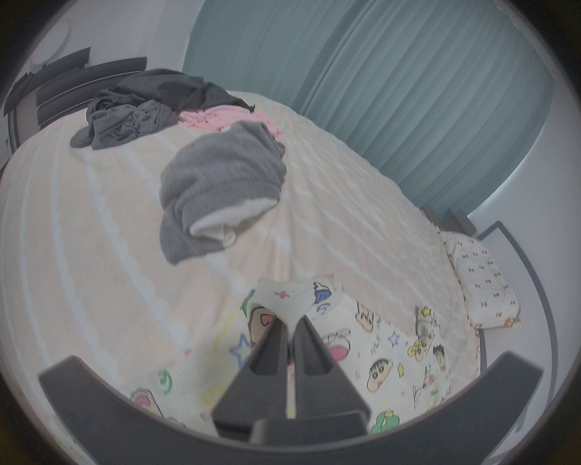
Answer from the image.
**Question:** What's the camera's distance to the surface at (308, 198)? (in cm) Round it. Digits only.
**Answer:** 31

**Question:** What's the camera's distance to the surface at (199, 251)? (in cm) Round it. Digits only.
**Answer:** 15

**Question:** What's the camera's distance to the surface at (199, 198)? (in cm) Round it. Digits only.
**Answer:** 14

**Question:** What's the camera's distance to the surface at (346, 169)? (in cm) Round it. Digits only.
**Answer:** 56

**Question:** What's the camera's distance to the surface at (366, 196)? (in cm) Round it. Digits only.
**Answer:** 47

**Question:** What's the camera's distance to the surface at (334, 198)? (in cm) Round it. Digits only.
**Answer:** 36

